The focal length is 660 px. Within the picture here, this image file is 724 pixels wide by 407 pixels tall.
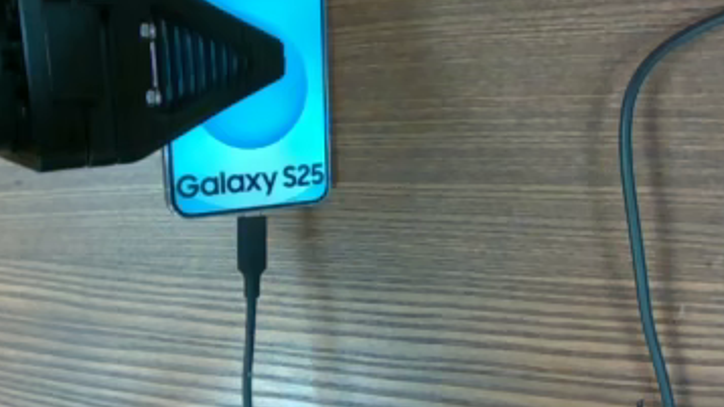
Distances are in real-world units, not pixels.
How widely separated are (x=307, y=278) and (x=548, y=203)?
10.8cm

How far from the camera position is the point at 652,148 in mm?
243

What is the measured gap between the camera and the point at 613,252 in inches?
9.95

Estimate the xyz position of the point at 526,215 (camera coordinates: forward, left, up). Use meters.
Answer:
(0.261, -0.063, -0.005)

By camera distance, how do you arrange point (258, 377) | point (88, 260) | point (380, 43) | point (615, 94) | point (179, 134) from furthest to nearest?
1. point (88, 260)
2. point (258, 377)
3. point (380, 43)
4. point (615, 94)
5. point (179, 134)

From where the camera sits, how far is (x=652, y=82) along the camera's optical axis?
0.24 m

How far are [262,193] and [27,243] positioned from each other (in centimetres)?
17.0

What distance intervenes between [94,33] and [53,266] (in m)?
0.20

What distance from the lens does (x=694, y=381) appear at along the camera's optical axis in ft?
0.82

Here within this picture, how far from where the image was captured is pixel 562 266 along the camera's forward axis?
0.851 ft

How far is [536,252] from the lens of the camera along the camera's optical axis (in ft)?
0.86

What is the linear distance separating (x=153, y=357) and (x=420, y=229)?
15.9 cm

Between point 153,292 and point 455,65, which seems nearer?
point 455,65

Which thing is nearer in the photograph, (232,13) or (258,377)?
(232,13)

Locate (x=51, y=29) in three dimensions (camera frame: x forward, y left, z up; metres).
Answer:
(0.172, 0.084, 0.047)

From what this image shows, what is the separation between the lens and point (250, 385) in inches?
12.37

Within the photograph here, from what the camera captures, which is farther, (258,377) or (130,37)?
(258,377)

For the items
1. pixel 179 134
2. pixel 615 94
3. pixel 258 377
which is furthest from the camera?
pixel 258 377

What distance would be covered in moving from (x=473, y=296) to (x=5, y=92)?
0.614 ft

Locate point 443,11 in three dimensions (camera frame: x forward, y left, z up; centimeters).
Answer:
(25.8, -3.1, 7.4)

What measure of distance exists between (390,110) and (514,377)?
120 millimetres

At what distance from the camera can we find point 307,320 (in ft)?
0.98

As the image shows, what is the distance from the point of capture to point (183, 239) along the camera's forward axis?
1.027 ft
